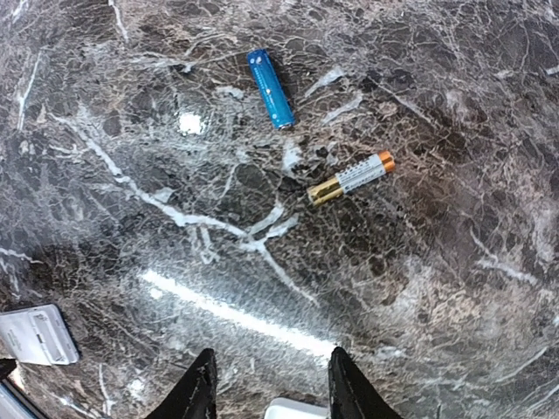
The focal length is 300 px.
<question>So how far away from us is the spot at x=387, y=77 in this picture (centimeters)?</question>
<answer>Around 12.9 cm</answer>
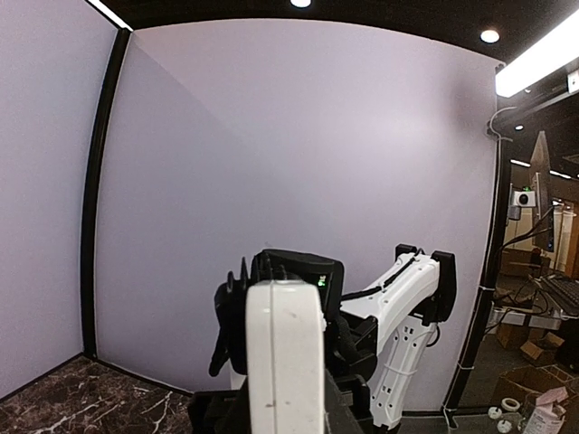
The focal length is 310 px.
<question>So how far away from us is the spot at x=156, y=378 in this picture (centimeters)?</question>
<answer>Around 74.5 cm</answer>
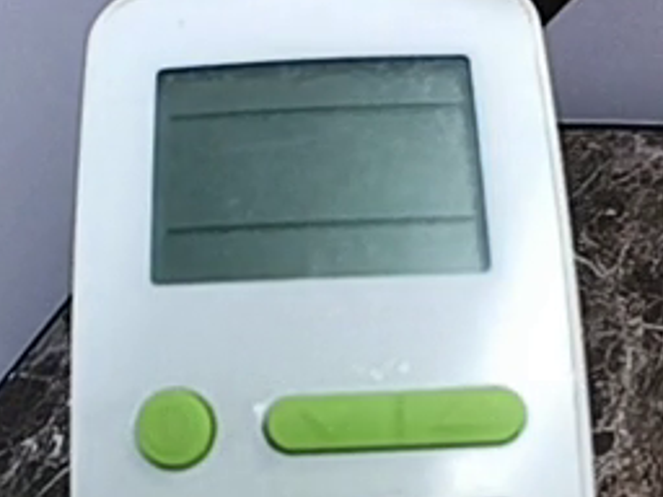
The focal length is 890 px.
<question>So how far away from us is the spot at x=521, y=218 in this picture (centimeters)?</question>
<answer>Around 9.4 cm</answer>
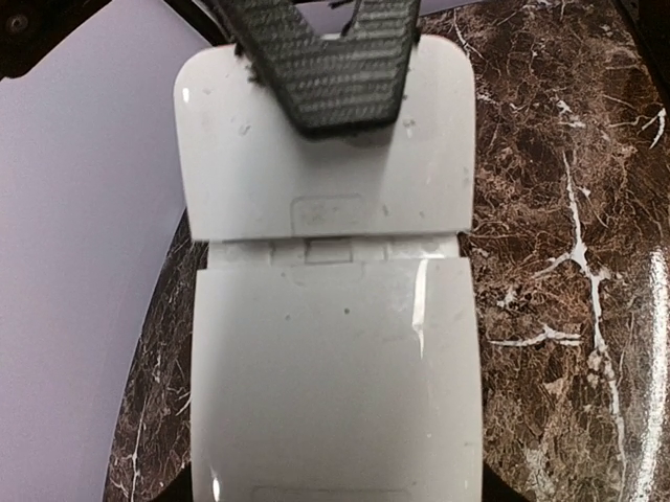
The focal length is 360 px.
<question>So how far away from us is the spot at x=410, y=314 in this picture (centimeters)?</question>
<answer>Around 6.2 cm</answer>
